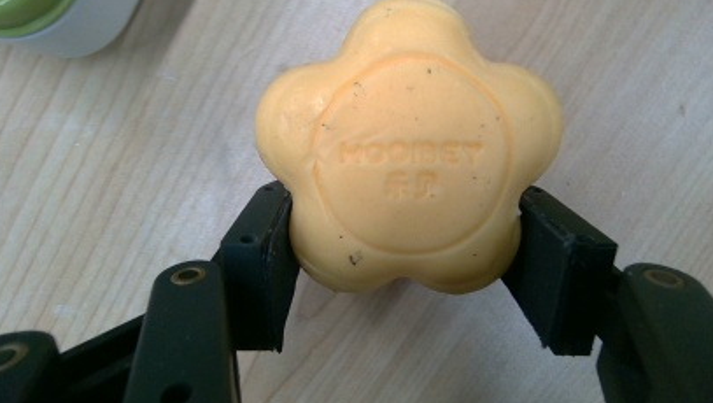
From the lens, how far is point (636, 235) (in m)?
0.115

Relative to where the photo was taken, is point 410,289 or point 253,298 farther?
point 410,289

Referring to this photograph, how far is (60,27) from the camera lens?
3.69 inches

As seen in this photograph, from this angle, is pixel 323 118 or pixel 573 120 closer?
pixel 323 118

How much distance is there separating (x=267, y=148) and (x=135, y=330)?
39 mm

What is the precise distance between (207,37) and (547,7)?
0.104 metres

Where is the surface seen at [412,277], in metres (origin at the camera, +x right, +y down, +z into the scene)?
(0.010, 0.014, 0.070)

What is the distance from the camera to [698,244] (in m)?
0.114

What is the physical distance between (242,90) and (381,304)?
0.267ft

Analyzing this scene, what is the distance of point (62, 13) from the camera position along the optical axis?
0.091 m

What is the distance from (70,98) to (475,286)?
0.447 ft

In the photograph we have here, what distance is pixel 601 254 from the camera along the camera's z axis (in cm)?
6.5

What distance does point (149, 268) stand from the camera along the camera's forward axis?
128mm

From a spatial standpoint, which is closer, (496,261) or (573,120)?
(496,261)

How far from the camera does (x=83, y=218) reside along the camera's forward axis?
0.420 feet

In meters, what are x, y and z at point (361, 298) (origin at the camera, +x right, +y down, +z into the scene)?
(0.002, 0.032, 0.124)

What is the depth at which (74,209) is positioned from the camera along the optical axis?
5.03 inches

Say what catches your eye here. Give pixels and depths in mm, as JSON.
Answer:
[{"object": "soap", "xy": [409, 149], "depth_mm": 63}]
